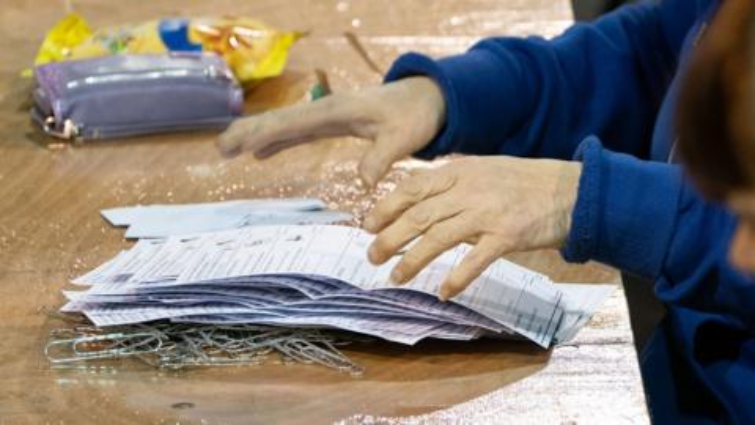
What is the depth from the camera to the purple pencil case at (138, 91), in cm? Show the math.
Edge pixels: (32, 107), (240, 84)
Real span across the line of sight ≈ 18.8 cm
Span in pixels = √((240 - 32)² + (107 - 84)²) = 209 px
Focal length ≈ 3800 px
Depth = focal length × real span / span in pixels = 3800 × 18.8 / 209 = 341.8 cm
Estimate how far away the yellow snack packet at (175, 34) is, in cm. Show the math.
Edge pixels: (47, 32), (288, 54)
Real span across the line of sight ≈ 22.2 cm
Span in pixels = √((288 - 47)² + (54 - 32)²) = 242 px
Depth = focal length × real span / span in pixels = 3800 × 22.2 / 242 = 348.6 cm
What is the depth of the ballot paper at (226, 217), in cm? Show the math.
Edge pixels: (112, 225), (347, 212)
Real span across the line of sight ≈ 20.0 cm
Span in pixels = √((347 - 112)² + (225 - 212)²) = 235 px
Depth = focal length × real span / span in pixels = 3800 × 20.0 / 235 = 323.4 cm
